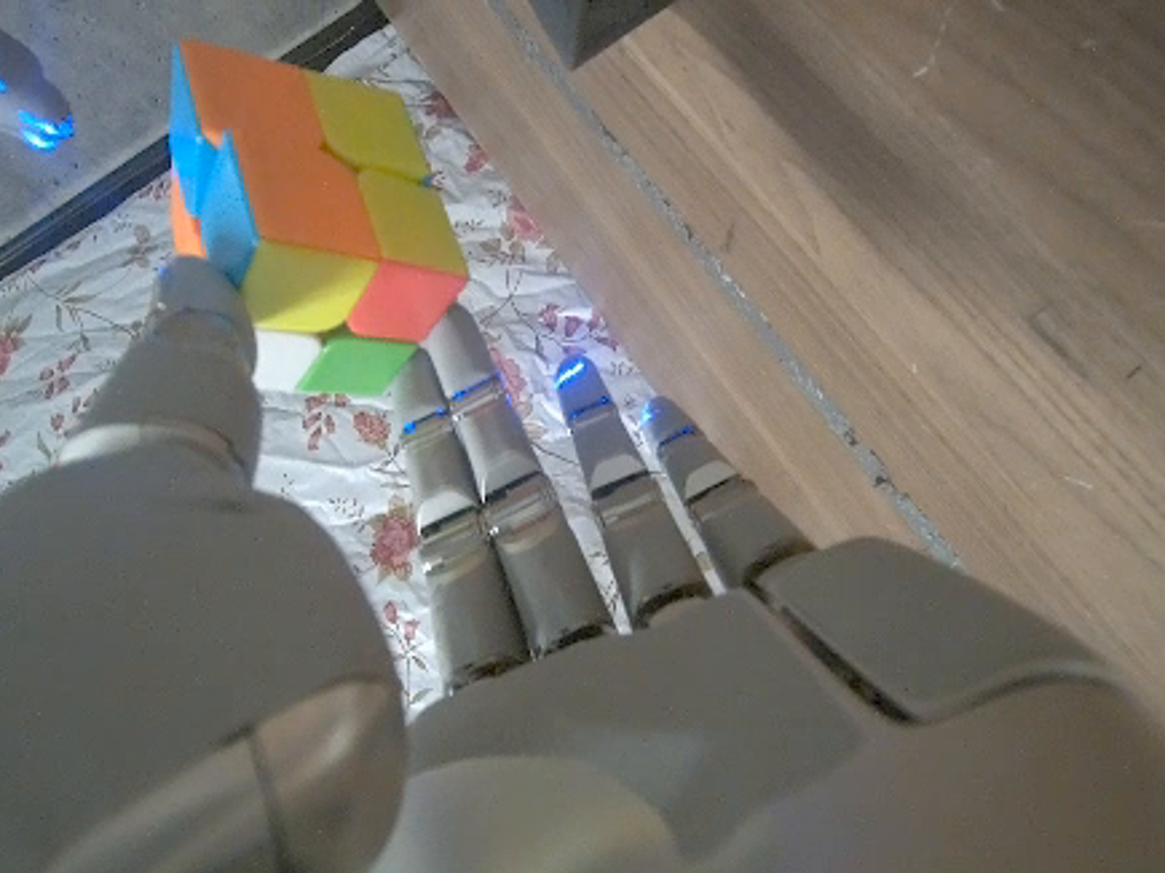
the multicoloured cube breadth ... 5.6 cm
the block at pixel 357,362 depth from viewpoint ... 14.3 cm
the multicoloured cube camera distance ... 11.3 cm
